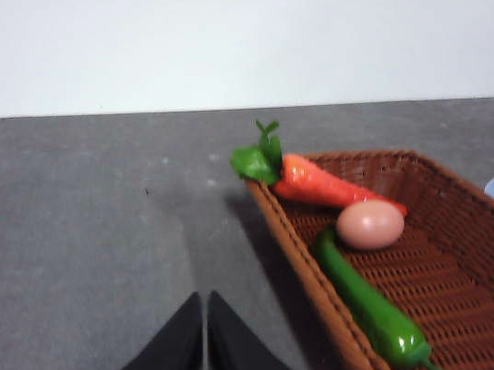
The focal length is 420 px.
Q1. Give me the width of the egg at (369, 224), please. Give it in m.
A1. ~0.056 meters

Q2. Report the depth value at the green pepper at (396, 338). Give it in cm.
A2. ~25.2 centimeters

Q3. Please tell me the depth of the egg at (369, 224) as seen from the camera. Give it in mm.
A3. ~353 millimeters

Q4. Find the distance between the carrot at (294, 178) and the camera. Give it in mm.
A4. ~384 millimeters

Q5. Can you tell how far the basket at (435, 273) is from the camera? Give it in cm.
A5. ~35.2 centimeters

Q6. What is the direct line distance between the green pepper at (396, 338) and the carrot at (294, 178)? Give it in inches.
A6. ~6.7 inches

